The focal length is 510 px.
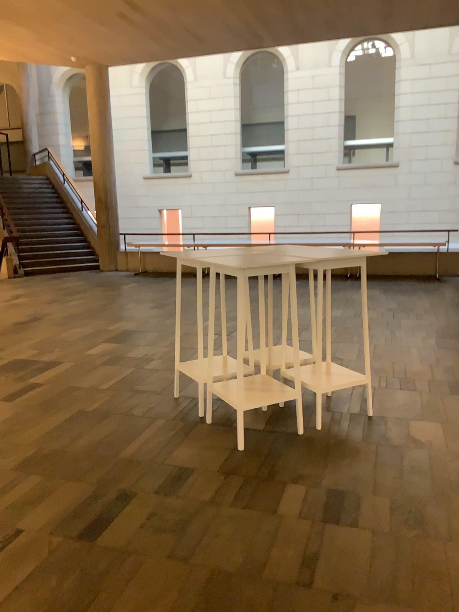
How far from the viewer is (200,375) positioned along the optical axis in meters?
3.63

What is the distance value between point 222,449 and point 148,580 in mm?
1204

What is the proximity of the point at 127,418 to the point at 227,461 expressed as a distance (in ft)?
3.15

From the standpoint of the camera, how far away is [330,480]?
2814 millimetres

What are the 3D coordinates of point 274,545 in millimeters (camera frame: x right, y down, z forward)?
(208, 1102, 2277)

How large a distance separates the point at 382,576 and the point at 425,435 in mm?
1404

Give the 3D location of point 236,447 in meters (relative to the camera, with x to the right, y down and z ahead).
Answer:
(0.05, 0.92, 3.18)

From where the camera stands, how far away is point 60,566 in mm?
2162

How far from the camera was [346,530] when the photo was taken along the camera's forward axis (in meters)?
2.37

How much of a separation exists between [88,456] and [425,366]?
3.02 m

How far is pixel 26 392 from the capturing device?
13.8ft

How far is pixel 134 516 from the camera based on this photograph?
251 cm

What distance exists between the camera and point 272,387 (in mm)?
3457

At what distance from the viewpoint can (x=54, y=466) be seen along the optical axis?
3.03m

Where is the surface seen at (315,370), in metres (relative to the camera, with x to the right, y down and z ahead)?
(0.62, 0.51, 3.65)

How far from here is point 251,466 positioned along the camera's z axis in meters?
3.01

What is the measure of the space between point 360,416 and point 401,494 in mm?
1004
